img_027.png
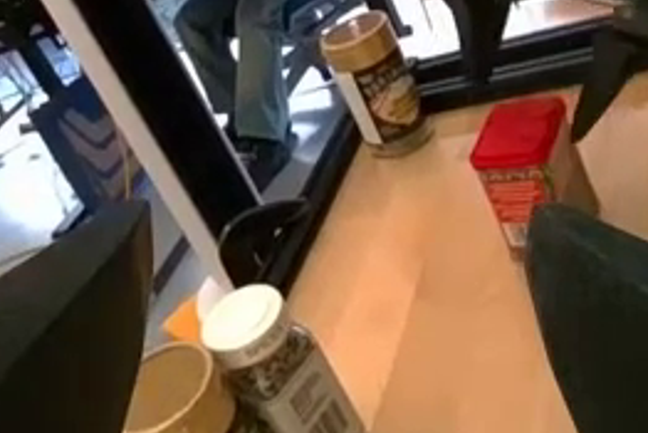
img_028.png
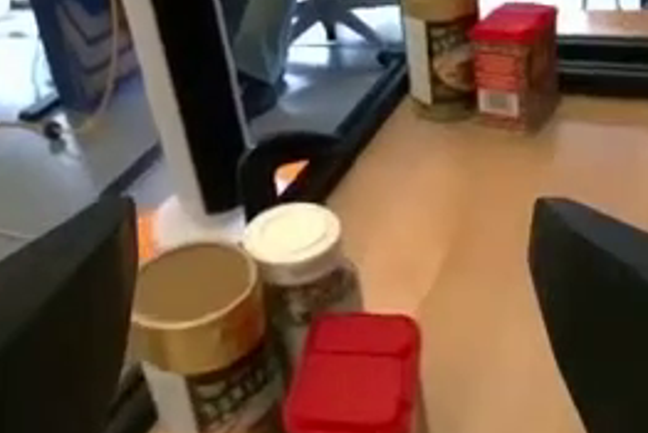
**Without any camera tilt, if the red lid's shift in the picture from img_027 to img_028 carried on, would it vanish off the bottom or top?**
bottom

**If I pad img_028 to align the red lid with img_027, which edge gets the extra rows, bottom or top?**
bottom

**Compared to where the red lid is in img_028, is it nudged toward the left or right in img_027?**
right

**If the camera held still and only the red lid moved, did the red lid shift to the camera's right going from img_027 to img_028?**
no

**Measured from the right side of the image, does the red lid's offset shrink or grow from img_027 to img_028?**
grow

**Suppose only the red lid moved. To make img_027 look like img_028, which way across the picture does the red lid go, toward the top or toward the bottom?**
toward the bottom

